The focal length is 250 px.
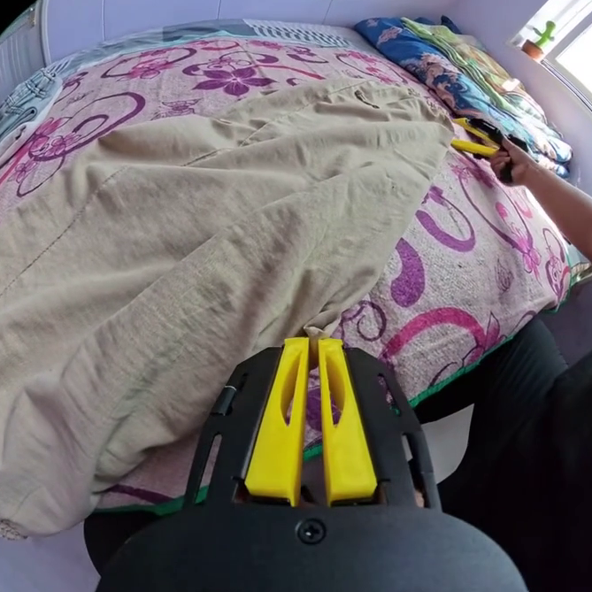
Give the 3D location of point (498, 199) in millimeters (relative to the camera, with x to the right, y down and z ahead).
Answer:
(460, -250, 445)

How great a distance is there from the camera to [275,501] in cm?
5.3

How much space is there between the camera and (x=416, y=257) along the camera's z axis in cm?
28.2

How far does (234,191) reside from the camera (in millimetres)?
227

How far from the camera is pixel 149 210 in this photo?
8.09 inches

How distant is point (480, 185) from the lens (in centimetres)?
44.0

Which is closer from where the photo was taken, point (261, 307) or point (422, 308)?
point (261, 307)

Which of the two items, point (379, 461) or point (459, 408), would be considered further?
point (459, 408)

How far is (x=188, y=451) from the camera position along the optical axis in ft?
0.552

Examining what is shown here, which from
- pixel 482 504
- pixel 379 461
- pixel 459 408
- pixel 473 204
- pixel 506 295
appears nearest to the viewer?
pixel 379 461

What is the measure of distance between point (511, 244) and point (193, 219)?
53.3cm

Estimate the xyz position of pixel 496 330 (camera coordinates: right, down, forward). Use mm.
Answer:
(324, 43, 317)

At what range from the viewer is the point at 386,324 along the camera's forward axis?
24.4 cm

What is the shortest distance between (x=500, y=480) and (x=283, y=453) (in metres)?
0.340

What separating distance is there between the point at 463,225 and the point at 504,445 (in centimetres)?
34.5

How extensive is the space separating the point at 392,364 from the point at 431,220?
233mm

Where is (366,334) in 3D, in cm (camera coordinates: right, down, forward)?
(7.0, 3.7, 23.7)

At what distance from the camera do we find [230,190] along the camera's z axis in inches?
8.90

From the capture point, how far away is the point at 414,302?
260 mm

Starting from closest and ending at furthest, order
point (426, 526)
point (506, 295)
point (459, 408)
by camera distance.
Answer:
point (426, 526) → point (506, 295) → point (459, 408)

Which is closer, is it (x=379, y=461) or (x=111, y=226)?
(x=379, y=461)

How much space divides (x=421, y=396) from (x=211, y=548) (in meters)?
0.297

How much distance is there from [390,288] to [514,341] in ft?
1.162
